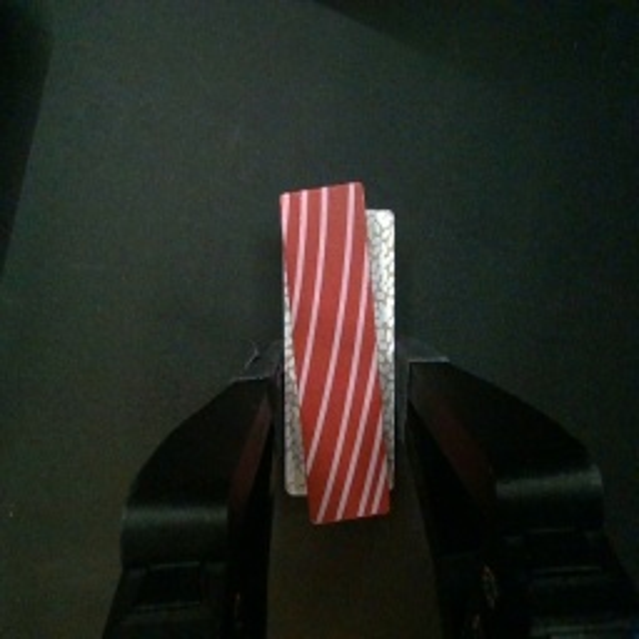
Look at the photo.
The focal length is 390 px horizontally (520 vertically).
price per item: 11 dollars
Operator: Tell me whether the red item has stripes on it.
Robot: Yes, it has pale stripes.
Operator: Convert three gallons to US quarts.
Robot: Three US gallons equal 12 quarts.
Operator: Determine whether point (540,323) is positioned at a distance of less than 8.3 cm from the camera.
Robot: no
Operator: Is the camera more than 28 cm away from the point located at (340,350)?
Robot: no
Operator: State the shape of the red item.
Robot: It is a long, narrow rectangle.
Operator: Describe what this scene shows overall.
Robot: A red strip with pale pink curved lines lies at a slight angle on top of a whitish block with a crackled pattern. Two black gripper fingers reach in from the bottom, one on each side of the block. The background is a plain, dark surface in dim light.
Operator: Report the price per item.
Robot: The price is 11 dollars per item.
